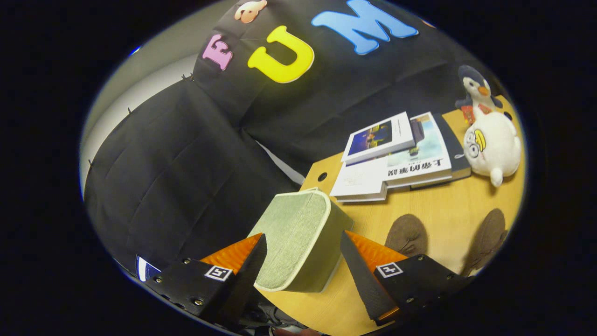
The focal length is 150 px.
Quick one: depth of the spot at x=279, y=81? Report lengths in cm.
about 60.0 cm

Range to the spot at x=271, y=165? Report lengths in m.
about 1.088 m

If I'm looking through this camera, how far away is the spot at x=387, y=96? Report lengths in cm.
about 44.0 cm

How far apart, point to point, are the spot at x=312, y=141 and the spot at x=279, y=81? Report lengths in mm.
about 407 mm

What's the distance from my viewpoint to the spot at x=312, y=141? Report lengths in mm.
about 817 mm

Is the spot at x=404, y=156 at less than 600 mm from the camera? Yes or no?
yes

